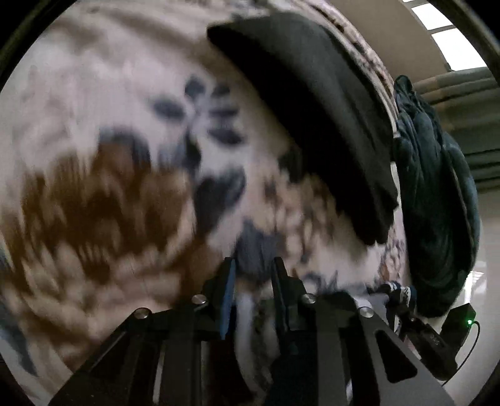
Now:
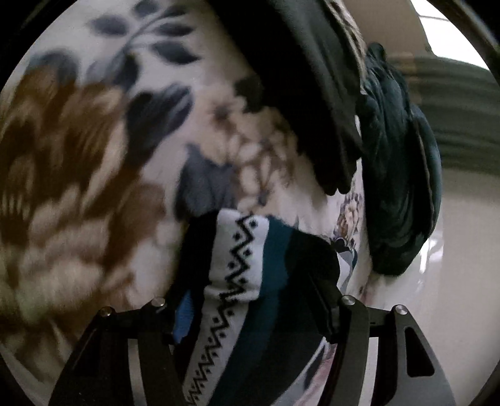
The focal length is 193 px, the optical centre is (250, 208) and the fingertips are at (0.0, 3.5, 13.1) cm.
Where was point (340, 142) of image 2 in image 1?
[374, 199]
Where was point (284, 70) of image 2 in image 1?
[319, 141]
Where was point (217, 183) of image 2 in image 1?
[266, 248]
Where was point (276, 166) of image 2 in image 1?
[317, 230]
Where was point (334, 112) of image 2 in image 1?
[367, 172]
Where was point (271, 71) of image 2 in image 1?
[308, 142]
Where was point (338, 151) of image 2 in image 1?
[374, 208]
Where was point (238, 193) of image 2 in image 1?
[284, 254]
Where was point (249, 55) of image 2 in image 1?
[288, 126]
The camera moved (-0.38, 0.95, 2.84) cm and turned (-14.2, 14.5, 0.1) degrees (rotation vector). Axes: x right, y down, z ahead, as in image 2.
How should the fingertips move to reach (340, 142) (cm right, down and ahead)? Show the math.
Same point in image 1: (374, 199)
Lens distortion: too large to triangulate
Depth ≈ 16.8 cm
Right of the camera ≈ 8.9 cm
Down from the camera ≈ -6.5 cm
Offset = (right, down, depth) - fingertips = (8.9, -6.5, 16.8) - (0.0, 3.5, 13.1) = (8.9, -10.0, 3.7) cm
Would the fingertips close on that exact spot? no
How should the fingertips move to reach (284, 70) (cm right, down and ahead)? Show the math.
Same point in image 1: (319, 141)
Lens distortion: too large to triangulate
Depth ≈ 12.2 cm
Right of the camera ≈ 2.7 cm
Down from the camera ≈ -10.9 cm
Offset = (right, down, depth) - fingertips = (2.7, -10.9, 12.2) - (0.0, 3.5, 13.1) = (2.7, -14.4, -0.9) cm
Would the fingertips close on that exact spot? no
